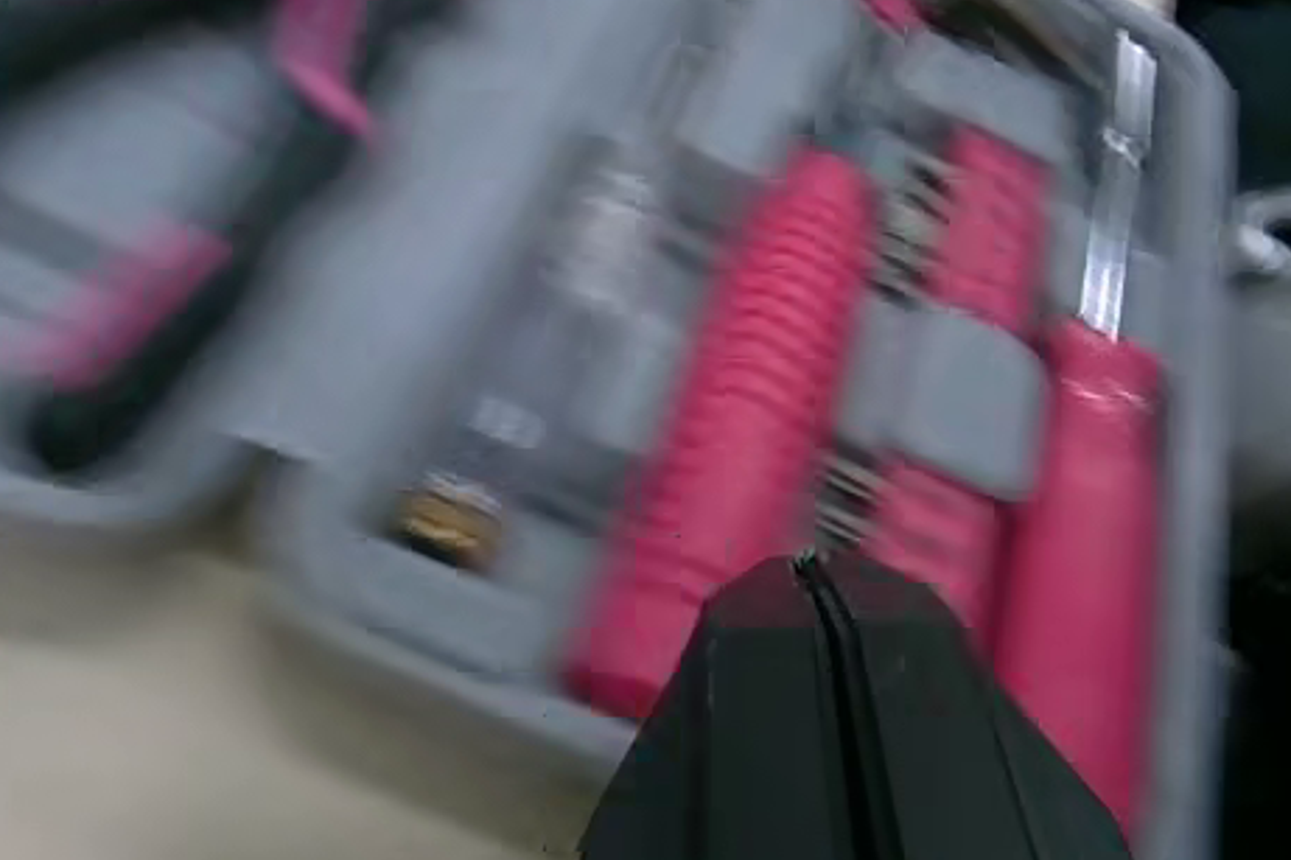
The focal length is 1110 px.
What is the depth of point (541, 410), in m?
0.129
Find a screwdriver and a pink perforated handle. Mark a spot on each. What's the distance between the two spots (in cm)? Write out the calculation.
Screwdriver: at (1076, 598), depth ≈ 14.3 cm
Pink perforated handle: at (729, 480), depth ≈ 13.0 cm
Gap across the image ≈ 4.8 cm
Depth gap = 14.3 - 13.0 = 1.3 cm
Distance = √(gap across the image² + depth gap²) = √(4.8² + 1.3²) = 5.0 cm
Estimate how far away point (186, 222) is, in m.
0.129
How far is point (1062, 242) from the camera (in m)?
0.184
